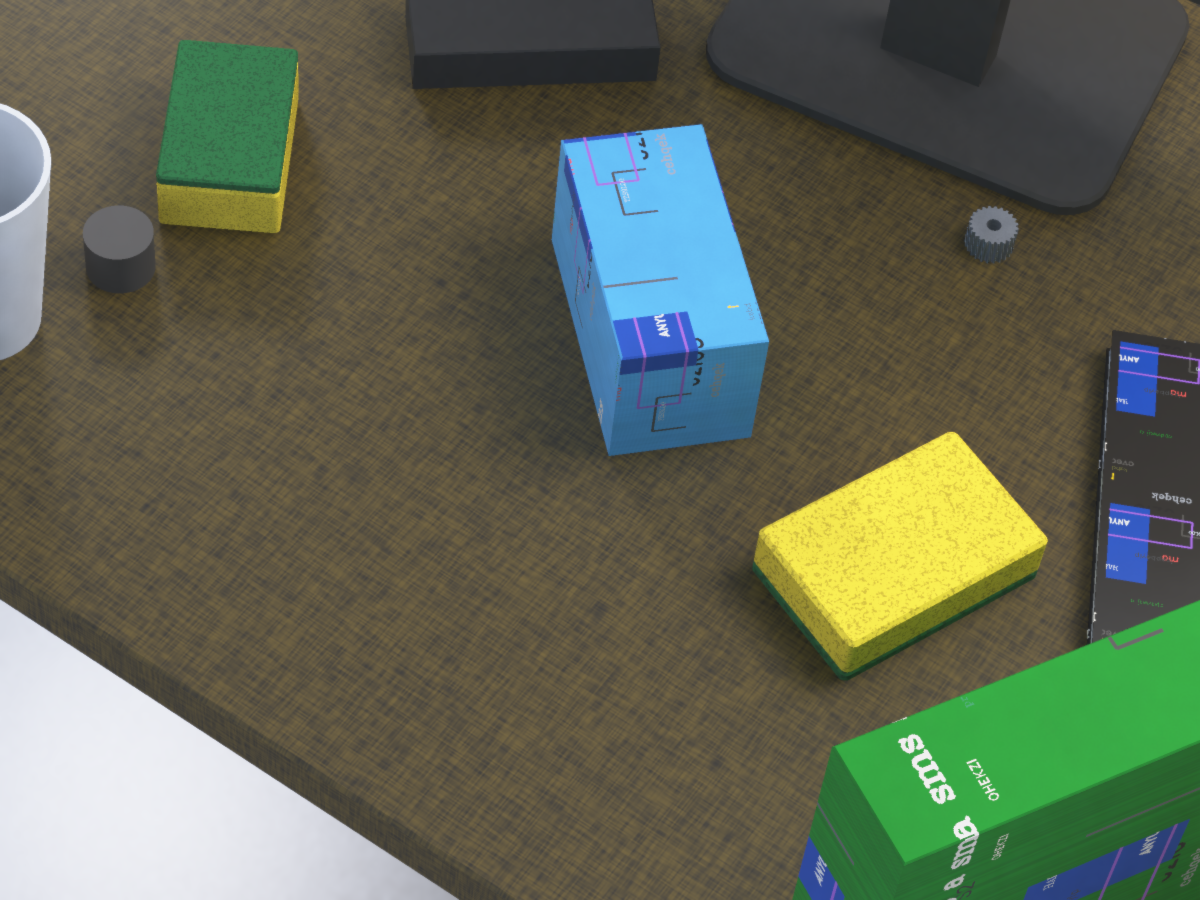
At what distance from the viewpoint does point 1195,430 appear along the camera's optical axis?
4.920ft

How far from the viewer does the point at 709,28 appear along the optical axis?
1.65 meters

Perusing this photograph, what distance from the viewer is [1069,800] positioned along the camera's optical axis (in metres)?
1.18

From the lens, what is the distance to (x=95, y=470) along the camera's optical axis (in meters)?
1.46

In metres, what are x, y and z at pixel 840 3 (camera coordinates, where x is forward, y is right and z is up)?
(1.654, 0.125, 0.232)

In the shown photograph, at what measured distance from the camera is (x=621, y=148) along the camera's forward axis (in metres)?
1.50

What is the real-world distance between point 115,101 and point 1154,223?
1.717 feet

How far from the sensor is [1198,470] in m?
1.49

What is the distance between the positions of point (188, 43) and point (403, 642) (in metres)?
0.34

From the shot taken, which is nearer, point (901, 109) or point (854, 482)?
point (854, 482)

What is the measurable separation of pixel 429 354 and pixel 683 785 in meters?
0.26

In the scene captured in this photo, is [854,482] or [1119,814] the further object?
[854,482]

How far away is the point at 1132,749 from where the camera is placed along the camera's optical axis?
119.5 cm

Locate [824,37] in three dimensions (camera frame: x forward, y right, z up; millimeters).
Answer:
(1639, 116, 212)

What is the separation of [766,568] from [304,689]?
215mm

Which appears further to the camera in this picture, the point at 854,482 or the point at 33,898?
the point at 33,898

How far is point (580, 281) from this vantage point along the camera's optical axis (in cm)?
149.7
